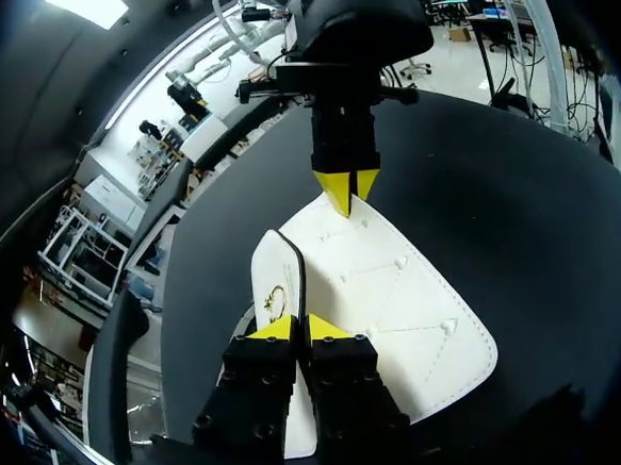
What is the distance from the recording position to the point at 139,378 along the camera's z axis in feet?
3.495

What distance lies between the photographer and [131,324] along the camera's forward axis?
700 mm

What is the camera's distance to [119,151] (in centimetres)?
373.1

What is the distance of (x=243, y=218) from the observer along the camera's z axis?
1.354 ft

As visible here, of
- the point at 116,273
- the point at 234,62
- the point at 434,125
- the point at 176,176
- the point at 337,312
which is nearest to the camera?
the point at 337,312

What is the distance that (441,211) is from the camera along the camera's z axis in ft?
0.639

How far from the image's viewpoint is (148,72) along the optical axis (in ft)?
10.122

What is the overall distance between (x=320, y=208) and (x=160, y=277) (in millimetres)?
1645

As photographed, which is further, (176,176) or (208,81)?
(208,81)

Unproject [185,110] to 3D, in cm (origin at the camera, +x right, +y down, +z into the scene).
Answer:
(-240.8, -244.2, 346.7)

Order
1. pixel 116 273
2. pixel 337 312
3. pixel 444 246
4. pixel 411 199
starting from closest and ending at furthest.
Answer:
pixel 337 312, pixel 444 246, pixel 411 199, pixel 116 273

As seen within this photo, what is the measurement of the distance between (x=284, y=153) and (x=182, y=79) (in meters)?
1.342

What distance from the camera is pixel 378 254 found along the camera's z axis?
0.140 m

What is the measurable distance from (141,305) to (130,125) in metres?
5.215

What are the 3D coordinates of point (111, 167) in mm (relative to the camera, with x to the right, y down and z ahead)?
(-4530, -1549, 3497)

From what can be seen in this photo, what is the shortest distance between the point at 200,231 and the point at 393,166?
45.8cm

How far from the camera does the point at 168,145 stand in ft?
13.187

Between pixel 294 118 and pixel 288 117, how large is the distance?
0.194 feet

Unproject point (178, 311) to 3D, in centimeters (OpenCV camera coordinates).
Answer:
(-25.5, 15.3, 36.5)

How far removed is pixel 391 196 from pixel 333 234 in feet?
0.342

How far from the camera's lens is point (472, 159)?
200mm

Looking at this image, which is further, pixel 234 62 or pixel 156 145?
pixel 156 145

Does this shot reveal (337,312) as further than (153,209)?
No
